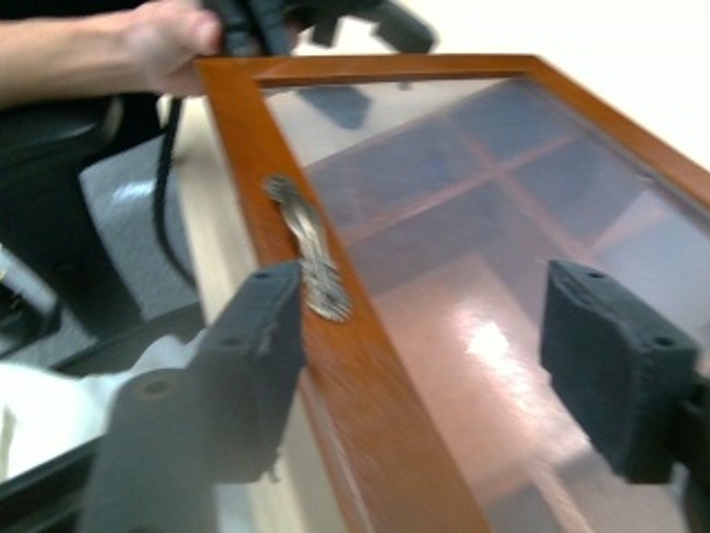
- What's the z-distance of the small metal clasp at 309,245 from the camera, in centimetres? Tell me briefly.
- Roughly 15.8 centimeters from the viewpoint.
- Depth to the spot at 149,212, please. Give it in centimetres. Tell me briefly.
- Somewhere near 156.6 centimeters.
- I wonder if the spot at 80,105 is further away from the camera than the spot at 431,23.
- no
